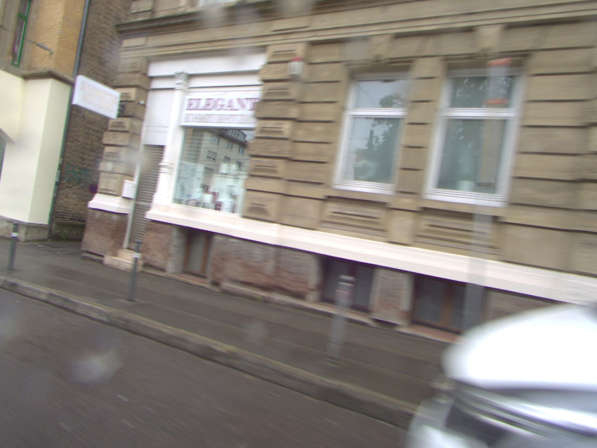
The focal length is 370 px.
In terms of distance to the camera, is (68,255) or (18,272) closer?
(18,272)

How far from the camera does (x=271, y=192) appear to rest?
678 centimetres

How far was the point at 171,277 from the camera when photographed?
7.88 m

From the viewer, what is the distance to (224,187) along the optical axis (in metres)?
8.25

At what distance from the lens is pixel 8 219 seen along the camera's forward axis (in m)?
11.3

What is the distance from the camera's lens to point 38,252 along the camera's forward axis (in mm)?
9546

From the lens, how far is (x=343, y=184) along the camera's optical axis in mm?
6573

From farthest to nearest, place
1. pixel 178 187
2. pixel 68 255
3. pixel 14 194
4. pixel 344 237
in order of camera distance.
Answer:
pixel 14 194
pixel 68 255
pixel 178 187
pixel 344 237

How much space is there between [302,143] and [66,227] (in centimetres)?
882

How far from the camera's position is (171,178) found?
844cm

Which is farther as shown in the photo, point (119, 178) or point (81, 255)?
point (81, 255)

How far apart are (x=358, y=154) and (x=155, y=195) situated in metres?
4.60

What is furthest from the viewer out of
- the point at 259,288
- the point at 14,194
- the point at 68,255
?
the point at 14,194

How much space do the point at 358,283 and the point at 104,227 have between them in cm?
619

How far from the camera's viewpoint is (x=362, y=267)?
6.32m

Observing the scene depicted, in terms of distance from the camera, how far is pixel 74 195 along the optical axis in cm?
1178

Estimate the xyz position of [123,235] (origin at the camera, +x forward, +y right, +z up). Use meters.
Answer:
(8.90, -4.12, -0.26)

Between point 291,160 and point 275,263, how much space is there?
182 centimetres

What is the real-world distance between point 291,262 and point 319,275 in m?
0.55

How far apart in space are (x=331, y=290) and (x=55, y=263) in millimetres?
6207

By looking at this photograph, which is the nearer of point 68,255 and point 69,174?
point 68,255

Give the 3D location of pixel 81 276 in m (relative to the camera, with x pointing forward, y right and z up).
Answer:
(7.20, -4.14, -0.96)

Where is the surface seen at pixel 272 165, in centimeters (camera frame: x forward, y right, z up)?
(675, -47, 101)
